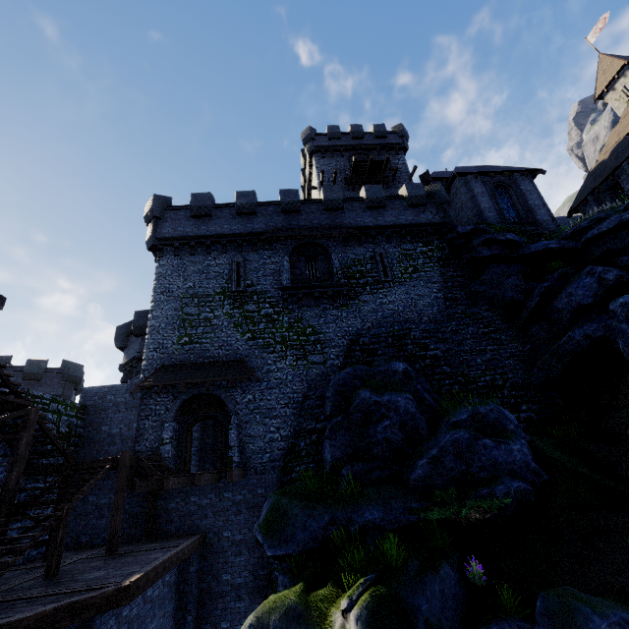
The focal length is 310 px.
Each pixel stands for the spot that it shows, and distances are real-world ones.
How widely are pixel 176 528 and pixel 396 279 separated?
17.4m

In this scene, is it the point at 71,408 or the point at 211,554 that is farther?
the point at 71,408

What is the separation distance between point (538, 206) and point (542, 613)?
24.5 metres

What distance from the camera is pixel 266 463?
49.8 ft

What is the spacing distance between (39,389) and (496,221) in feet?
132

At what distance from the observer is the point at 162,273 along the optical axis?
1961 cm

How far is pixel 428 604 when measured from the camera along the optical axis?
23.8ft

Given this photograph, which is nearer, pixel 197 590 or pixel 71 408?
pixel 197 590

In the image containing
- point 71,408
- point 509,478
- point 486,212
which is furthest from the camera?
point 486,212

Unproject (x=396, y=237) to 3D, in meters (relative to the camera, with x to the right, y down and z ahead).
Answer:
(5.64, -5.30, 21.62)

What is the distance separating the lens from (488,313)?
18656 mm

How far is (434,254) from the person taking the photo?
2112 centimetres

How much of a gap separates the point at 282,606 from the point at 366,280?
52.4 ft

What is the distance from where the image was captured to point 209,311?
18609 mm

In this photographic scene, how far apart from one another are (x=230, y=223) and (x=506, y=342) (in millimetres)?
18446

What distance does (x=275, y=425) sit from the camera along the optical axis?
1595 centimetres

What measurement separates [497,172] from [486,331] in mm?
13986

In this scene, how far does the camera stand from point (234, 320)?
18391mm

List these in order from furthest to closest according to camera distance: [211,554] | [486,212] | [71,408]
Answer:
[486,212] → [71,408] → [211,554]

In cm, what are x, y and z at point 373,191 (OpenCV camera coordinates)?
(420, -871, 2220)

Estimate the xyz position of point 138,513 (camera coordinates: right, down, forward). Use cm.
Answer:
(-784, 885, 1398)

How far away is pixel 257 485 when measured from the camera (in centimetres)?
1466

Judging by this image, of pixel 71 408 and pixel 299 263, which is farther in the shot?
pixel 299 263
